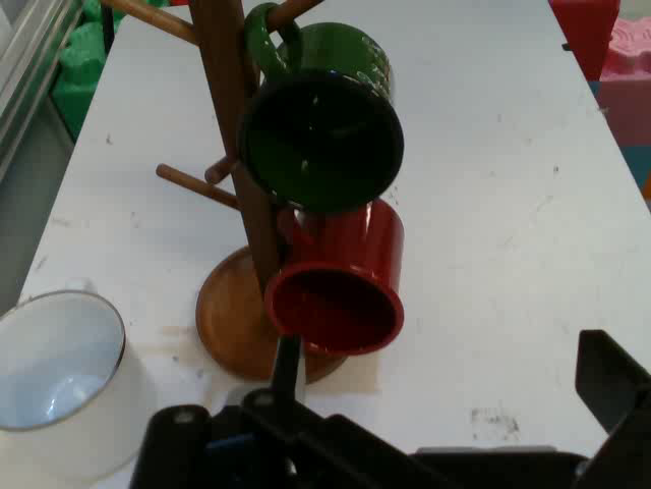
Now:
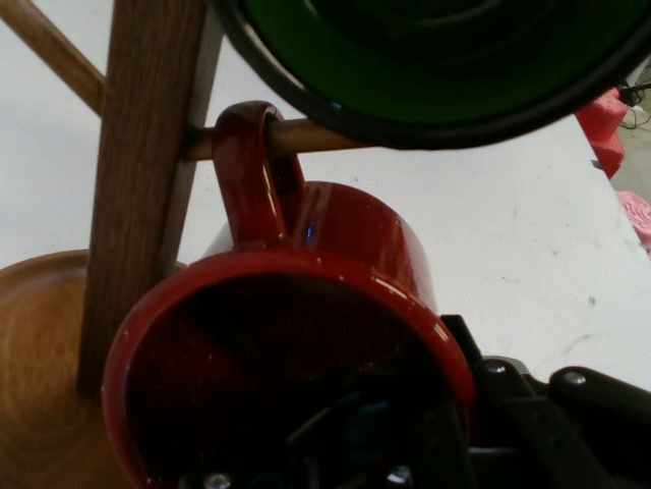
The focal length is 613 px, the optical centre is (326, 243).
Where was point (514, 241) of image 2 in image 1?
[497, 144]
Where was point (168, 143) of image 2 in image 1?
[270, 214]
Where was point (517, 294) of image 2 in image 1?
[500, 184]
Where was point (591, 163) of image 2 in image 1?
[562, 47]
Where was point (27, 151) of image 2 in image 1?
[188, 194]
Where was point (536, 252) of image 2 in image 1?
[514, 146]
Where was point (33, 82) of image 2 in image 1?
[169, 145]
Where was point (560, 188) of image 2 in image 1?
[535, 83]
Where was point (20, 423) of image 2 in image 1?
[247, 335]
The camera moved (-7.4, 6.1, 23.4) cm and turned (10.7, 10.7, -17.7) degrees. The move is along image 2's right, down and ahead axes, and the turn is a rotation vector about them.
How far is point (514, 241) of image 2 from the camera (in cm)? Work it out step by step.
In image 1: (497, 144)
Lens distortion: small
With the camera's turn undone = (497, 144) rotated by (-10.7, -10.7, 17.7) degrees = (383, 296)
Shift in x = 383 − 514 = -131 px
Pixels from centre = 383 − 326 = 57 px
Depth = (focal length × move right − pixels from centre × move ahead) / shift = (613 × (-7.4) − 57 × 23.4) / (-131) = (-4536.2 − 1333.8) / (-131) = -5870 / (-131) = 44.8 cm
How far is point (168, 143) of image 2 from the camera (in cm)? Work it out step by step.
In image 1: (270, 214)
Lens distortion: small
With the camera's turn undone = (270, 214) rotated by (-10.7, -10.7, 17.7) degrees = (146, 294)
Shift in y = 294 − 143 = 151 px
Pixels from centre = 294 − 243 = 51 px
Depth = (focal length × move down − pixels from centre × move ahead) / shift = (613 × 6.1 − 51 × 23.4) / 151 = (3739.3 − 1193.4) / 151 = 2545.9 / 151 = 16.9 cm
